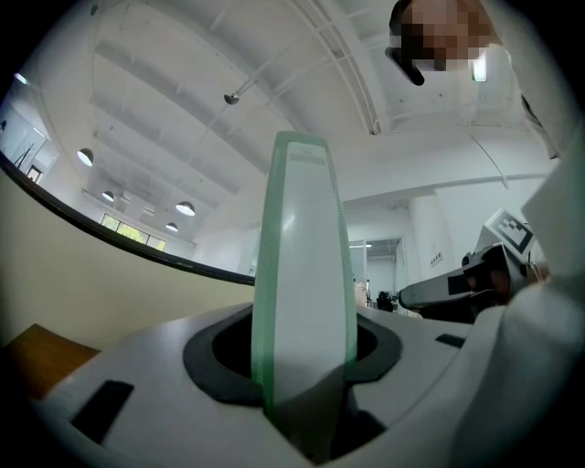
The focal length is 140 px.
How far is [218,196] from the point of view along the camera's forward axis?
4.292 m

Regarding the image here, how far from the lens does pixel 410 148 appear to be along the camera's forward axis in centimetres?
138.6

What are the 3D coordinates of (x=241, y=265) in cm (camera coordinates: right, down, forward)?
(-121.5, 76.1, 312.7)

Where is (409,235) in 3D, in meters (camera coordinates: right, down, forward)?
(2.753, 0.041, 2.707)

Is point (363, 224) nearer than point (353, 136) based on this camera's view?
No

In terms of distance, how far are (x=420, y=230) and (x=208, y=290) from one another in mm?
3362

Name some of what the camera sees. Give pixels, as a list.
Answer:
- pale green plastic folder [306,292]

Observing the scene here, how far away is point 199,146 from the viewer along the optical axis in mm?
2630

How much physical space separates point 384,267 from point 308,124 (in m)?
5.027

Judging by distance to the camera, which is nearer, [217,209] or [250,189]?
[250,189]

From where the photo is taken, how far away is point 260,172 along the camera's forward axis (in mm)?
3371

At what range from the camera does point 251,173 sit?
136.66 inches

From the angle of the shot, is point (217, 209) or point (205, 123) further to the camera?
point (217, 209)

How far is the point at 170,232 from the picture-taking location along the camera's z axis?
486.4 centimetres

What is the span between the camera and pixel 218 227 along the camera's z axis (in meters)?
4.055

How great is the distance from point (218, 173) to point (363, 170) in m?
3.672

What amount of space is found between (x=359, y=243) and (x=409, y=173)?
234.9 cm

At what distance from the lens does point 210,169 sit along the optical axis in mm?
3326
